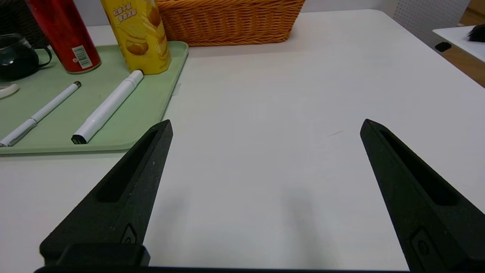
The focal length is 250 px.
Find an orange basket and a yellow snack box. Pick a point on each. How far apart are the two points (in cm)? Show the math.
Orange basket: pixel (202, 22), depth ≈ 41.2 cm
Yellow snack box: pixel (133, 14), depth ≈ 31.5 cm
Gap in the image plane ≈ 8.1 cm
Depth gap = 41.2 − 31.5 = 9.7 cm
Total distance = √(gap in the image plane² + depth gap²) = √(8.1² + 9.7²) = 12.6 cm
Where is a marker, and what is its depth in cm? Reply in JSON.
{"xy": [107, 108], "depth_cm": 29.6}
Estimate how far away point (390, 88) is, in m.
0.331
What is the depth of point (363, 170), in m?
0.227
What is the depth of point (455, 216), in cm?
7.2
